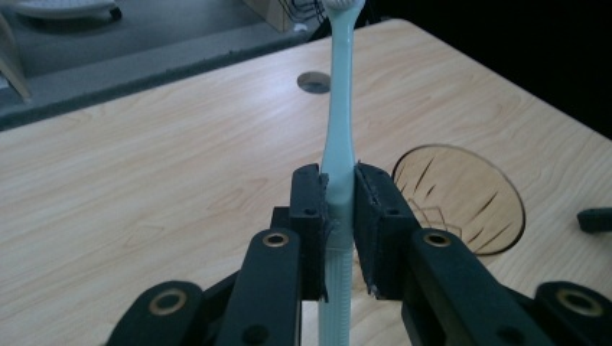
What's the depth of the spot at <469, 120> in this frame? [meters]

0.383

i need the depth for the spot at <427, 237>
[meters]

0.073

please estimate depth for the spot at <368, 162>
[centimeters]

32.7

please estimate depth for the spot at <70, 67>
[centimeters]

131.9

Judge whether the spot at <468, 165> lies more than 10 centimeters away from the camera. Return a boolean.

true

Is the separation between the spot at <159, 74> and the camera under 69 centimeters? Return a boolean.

false

